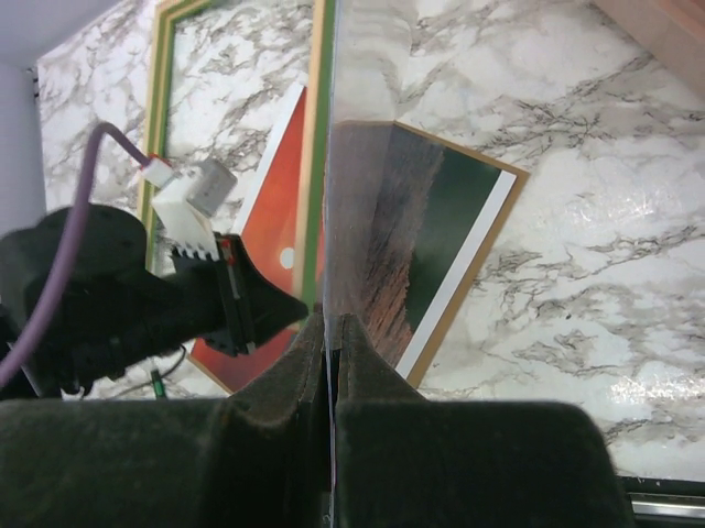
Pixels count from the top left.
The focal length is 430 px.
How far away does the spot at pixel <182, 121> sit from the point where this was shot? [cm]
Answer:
Somewhere near 63 cm.
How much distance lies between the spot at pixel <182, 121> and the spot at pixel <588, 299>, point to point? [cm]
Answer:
I'd say 58 cm.
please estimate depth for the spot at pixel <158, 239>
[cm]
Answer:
I'd estimate 64 cm.
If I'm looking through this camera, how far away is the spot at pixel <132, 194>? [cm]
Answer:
It's roughly 68 cm from the lens.
